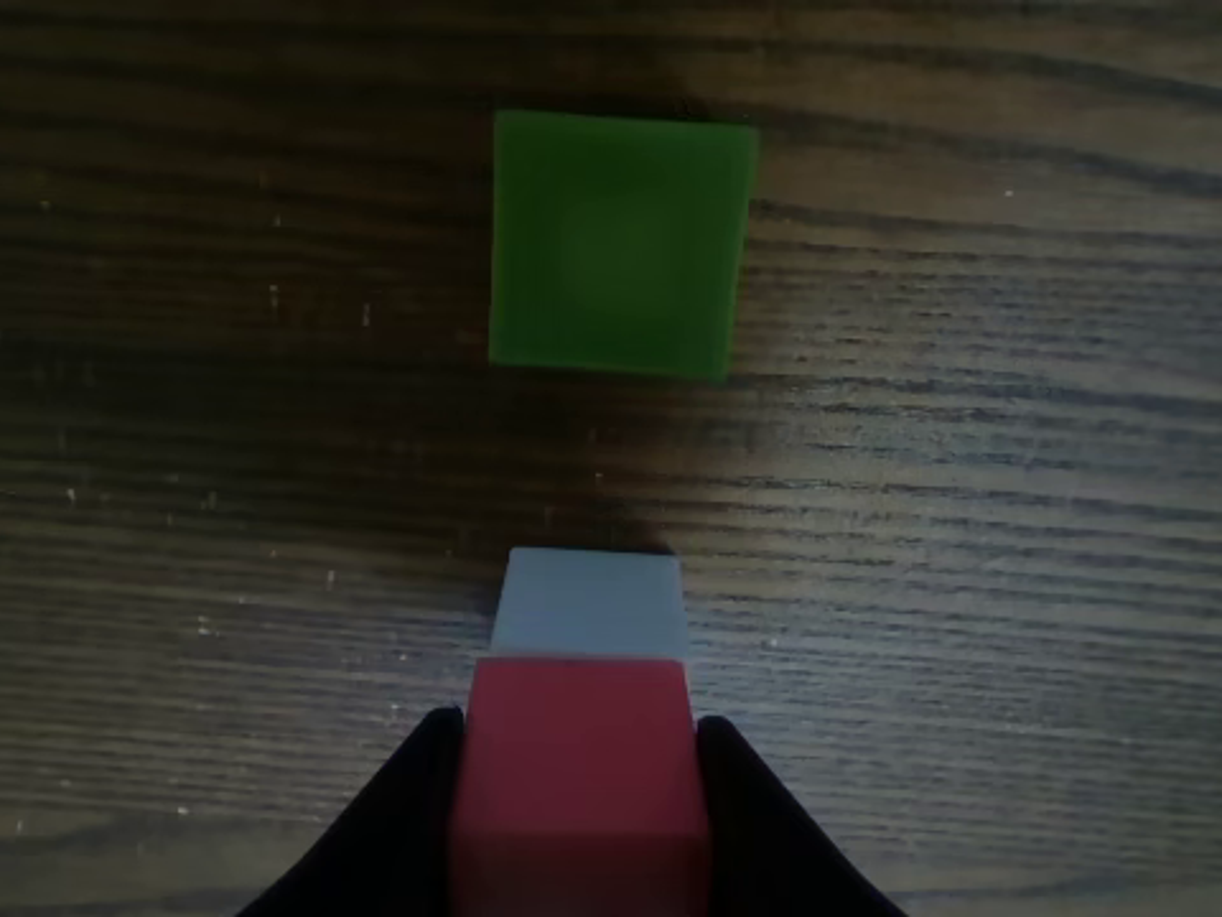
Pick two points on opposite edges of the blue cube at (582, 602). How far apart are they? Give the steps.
Real size ≈ 2.5 cm
Edge pixels: (499, 600), (682, 605)
Apparent size = √((682 - 499)² + (605 - 600)²) = 183 px
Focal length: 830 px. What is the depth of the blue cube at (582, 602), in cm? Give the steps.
Distance from the camera = focal length · real size / apparent size = 830 · 2.5 / 183 = 11.3 cm
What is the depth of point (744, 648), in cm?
13.3
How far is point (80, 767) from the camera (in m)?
0.149
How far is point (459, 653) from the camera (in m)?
0.136
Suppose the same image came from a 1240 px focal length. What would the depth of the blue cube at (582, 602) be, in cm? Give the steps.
Distance from the camera = focal length · real size / apparent size = 1240 · 2.5 / 183 = 16.9 cm
